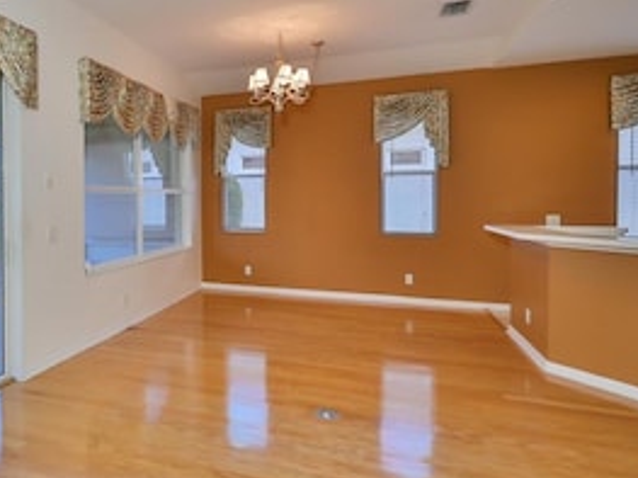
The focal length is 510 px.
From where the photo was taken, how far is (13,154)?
314 centimetres

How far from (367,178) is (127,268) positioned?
3.23 metres

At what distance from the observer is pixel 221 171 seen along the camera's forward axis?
273 inches

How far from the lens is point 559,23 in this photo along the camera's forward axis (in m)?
5.05

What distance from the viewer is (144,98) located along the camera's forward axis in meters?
5.02

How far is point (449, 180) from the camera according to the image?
6.68 m

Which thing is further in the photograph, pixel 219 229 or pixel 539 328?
pixel 219 229

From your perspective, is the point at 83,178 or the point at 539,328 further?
the point at 539,328

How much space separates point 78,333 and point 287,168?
3.68 metres

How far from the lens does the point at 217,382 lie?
3.72m

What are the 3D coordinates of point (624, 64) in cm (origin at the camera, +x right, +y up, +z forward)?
(287, 184, 635)

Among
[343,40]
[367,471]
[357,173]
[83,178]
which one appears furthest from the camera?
[357,173]

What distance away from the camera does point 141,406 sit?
10.4 feet

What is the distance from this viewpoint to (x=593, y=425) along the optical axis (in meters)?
3.64

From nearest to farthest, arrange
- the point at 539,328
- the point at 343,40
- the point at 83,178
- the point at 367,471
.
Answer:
the point at 367,471 → the point at 83,178 → the point at 539,328 → the point at 343,40

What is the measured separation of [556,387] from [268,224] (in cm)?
372

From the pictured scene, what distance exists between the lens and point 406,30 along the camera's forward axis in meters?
5.56

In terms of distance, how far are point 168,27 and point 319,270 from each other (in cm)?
361

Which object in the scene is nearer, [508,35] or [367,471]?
[367,471]

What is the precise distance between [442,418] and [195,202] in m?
4.47

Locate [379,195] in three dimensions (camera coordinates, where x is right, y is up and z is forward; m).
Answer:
(0.57, 0.57, 6.78)

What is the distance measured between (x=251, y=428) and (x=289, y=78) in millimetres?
3184

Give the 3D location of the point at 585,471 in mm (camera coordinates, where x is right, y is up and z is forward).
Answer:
(1143, -1083, 3045)
